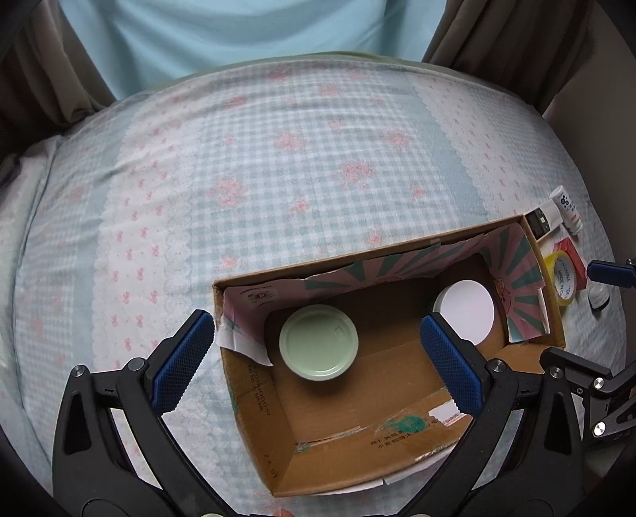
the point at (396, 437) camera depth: 15.9 cm
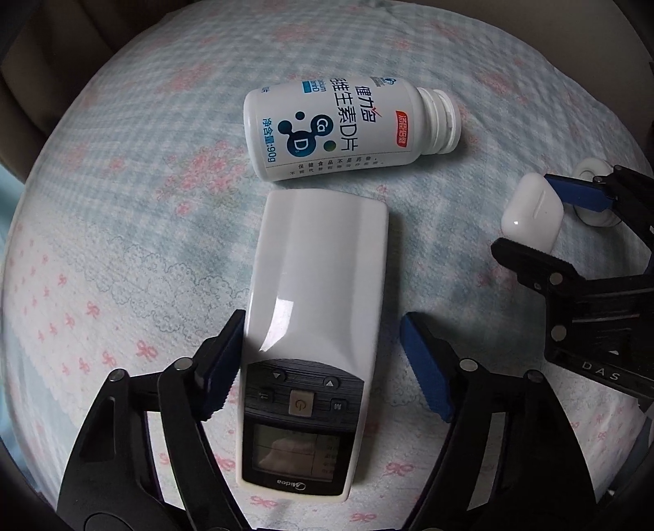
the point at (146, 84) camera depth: 19.5 cm
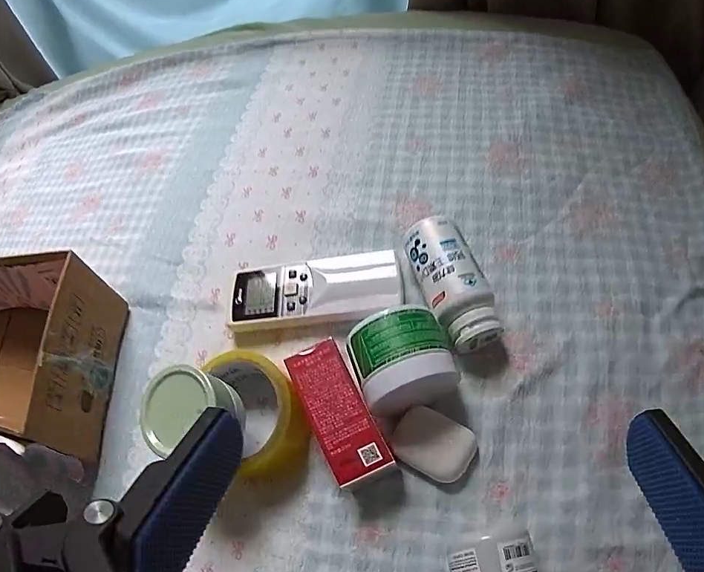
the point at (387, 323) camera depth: 30.6 cm
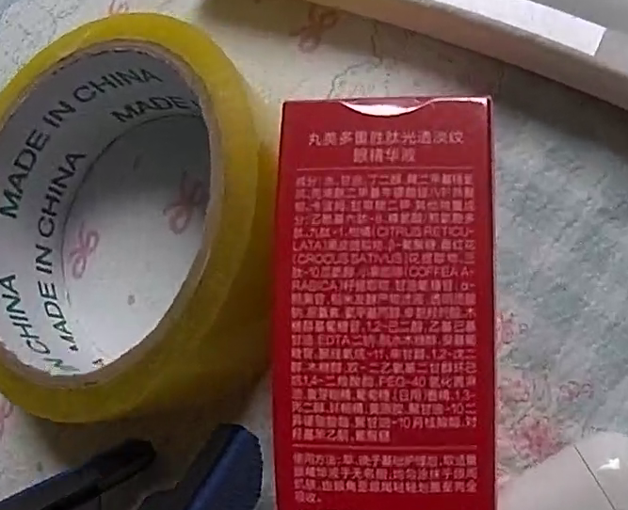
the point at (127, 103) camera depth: 15.2 cm
